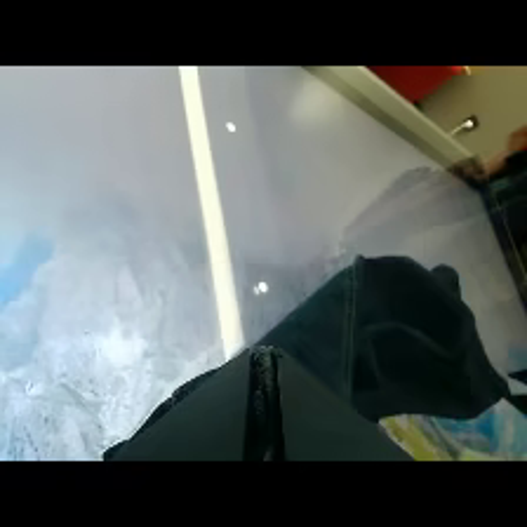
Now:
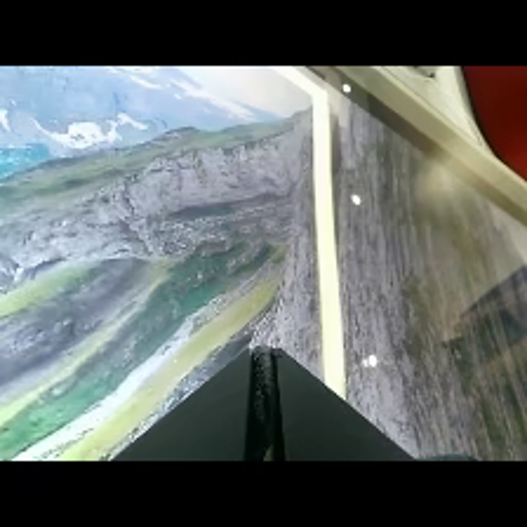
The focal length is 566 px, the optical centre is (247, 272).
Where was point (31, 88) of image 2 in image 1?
out of view
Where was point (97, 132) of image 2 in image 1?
out of view
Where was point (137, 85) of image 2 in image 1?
out of view
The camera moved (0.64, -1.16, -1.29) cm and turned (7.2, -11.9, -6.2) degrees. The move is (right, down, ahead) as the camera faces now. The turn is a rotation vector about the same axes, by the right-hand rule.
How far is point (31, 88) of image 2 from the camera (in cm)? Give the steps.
Same point in image 1: out of view, so can't triangulate
Estimated depth: about 42.6 cm
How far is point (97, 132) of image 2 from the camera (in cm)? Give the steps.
Same point in image 1: out of view, so can't triangulate
Estimated depth: about 45.1 cm
